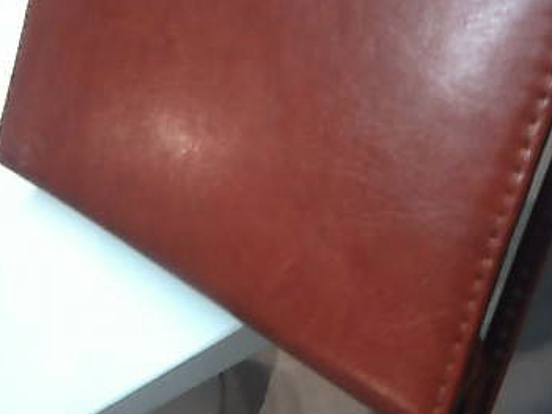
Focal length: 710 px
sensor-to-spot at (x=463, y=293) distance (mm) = 130
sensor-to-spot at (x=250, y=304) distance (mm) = 169
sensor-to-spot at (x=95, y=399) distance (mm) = 247
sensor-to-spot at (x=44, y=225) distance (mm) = 288
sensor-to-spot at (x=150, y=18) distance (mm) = 213
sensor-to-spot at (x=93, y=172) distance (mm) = 227
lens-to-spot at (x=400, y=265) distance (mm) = 140
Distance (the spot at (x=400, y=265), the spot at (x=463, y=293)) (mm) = 15
